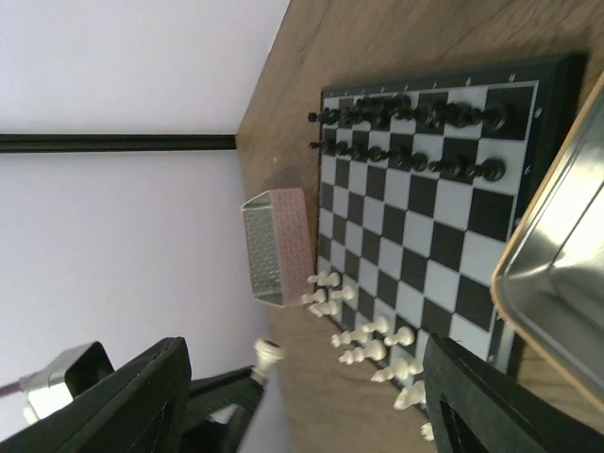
Q1. The gripper tips — how far from the board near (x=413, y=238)?
a. 23cm
b. 12cm
A1. a

Q2. Give the distance from the end effector fingertips to the small cream pawn near (x=403, y=337).
a. 18cm
b. 25cm
A2. b

